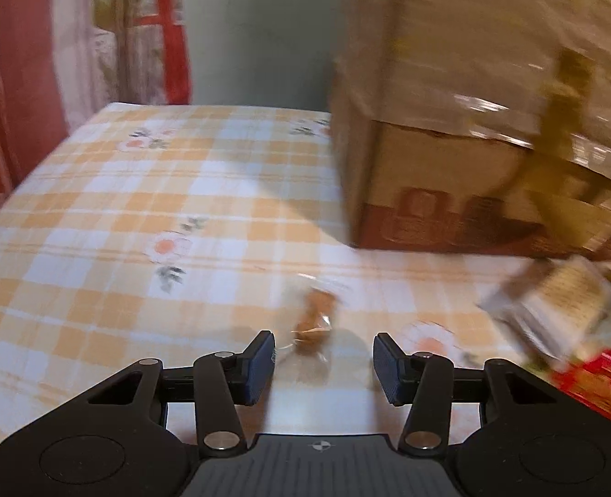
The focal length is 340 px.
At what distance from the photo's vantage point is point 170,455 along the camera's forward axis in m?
0.052

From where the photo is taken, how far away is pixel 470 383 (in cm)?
8.7

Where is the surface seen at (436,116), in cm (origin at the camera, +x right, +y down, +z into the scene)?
(6.7, -6.9, 15.9)

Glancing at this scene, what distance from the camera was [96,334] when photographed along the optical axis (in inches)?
6.37

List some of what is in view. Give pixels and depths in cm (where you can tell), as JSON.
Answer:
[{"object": "clear wrapper", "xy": [314, 322]}, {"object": "box", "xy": [467, 154], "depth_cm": 17.4}, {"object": "cracker pack", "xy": [554, 315], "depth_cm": 16.8}]

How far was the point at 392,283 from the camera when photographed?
0.207m

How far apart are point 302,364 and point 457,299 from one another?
0.109 m

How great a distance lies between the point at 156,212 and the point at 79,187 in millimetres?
102

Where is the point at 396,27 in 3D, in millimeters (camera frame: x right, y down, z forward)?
(41, -102, 130)

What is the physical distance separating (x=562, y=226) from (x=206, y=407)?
196 millimetres

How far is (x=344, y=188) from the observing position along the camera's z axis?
254 millimetres

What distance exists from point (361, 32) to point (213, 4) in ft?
3.204

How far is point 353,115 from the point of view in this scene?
8.38 inches

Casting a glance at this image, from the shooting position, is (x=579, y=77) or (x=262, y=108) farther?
(x=262, y=108)

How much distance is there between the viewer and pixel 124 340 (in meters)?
0.162

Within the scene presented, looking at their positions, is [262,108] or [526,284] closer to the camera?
[526,284]

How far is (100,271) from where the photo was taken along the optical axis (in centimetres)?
19.5
